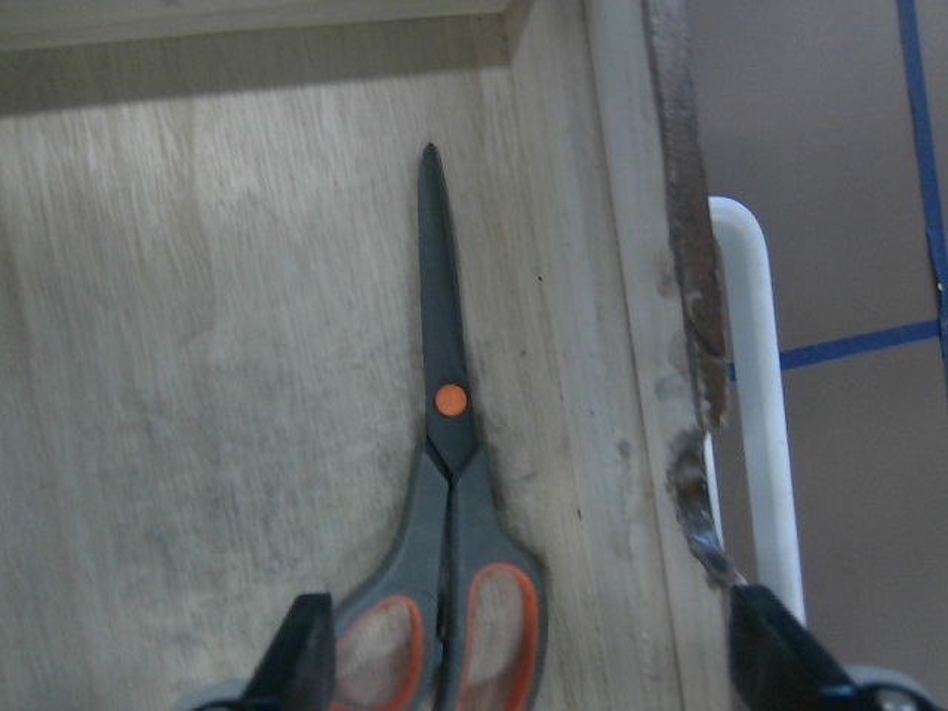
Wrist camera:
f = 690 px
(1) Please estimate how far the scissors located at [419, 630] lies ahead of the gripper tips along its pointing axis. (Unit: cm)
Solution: 5.4cm
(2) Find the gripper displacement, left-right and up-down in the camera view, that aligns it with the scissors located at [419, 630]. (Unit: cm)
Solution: left by 3.0cm, down by 3.4cm
